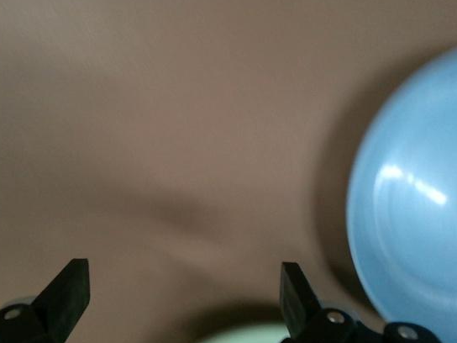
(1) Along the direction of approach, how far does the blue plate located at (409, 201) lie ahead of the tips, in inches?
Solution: 2.1 in along the approach axis.
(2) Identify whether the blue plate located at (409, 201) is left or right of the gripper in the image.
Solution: It's right for the blue plate located at (409, 201).
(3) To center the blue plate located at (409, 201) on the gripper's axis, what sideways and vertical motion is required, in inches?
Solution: It's 5.7 in right and 1.0 in up.
